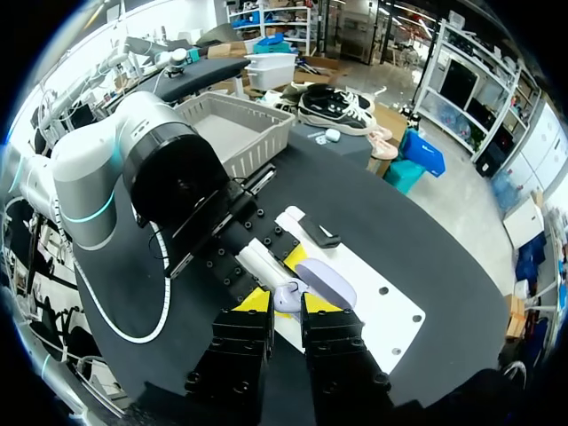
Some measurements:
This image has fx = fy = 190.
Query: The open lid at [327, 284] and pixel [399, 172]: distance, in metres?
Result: Straight line: 1.120 metres.
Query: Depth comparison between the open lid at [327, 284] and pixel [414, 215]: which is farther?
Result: My answer is pixel [414, 215].
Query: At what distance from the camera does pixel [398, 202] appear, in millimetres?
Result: It's about 325 millimetres away.
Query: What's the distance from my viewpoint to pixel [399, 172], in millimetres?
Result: Somewhere near 954 millimetres.
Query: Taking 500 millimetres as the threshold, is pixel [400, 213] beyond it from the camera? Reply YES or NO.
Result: NO
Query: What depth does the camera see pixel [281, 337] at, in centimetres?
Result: Maybe 22.1 centimetres.
